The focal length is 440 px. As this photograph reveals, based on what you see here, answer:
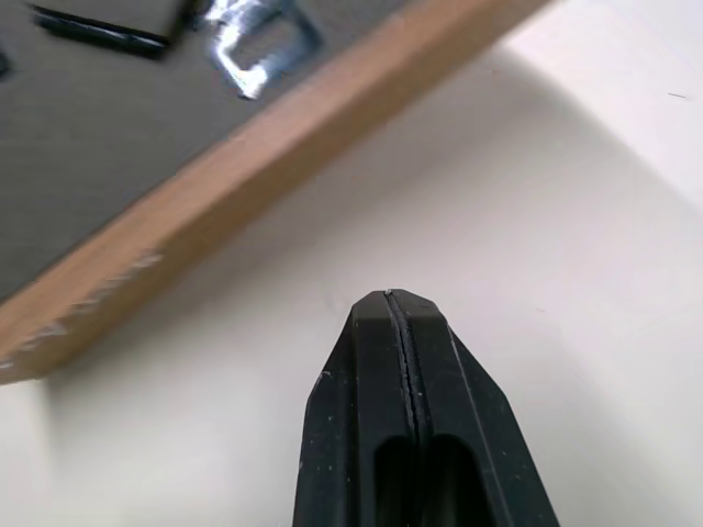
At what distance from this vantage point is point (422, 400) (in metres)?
0.063

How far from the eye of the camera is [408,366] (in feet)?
0.221

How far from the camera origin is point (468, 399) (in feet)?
0.205

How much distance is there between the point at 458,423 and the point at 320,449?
1.9cm

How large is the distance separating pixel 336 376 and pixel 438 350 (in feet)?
0.055

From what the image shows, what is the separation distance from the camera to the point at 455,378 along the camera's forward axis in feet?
0.213

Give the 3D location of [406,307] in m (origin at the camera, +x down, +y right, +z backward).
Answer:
(0.008, 0.011, -0.080)

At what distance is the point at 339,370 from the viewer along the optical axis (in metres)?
0.070

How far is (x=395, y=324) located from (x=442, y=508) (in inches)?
1.13

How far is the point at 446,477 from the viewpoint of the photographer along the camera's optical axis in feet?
0.198

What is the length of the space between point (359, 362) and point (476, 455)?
2.1cm

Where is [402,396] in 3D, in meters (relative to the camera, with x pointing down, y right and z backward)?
(0.019, 0.008, -0.063)

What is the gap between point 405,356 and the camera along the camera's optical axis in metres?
0.069

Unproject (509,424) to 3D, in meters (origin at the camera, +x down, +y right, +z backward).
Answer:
(0.023, 0.023, -0.061)

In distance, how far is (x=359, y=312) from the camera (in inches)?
3.10

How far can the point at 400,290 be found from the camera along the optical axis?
91mm
